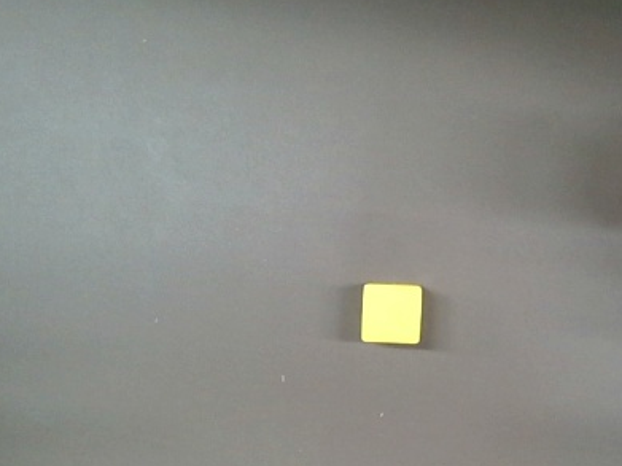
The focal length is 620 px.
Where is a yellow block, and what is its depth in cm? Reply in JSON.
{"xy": [390, 310], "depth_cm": 52.3}
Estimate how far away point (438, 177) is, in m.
0.560
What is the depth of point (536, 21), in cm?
54.5
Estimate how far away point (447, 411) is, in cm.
58.1
